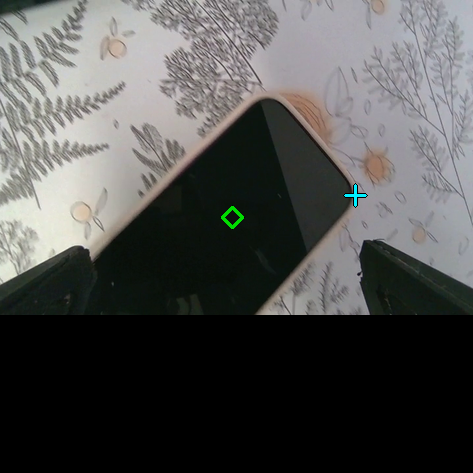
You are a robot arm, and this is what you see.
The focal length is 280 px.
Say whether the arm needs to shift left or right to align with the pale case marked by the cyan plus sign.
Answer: Going by the photo, right.
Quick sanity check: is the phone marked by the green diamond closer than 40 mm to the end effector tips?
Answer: yes
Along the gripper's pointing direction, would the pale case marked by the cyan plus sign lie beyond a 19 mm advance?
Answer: yes
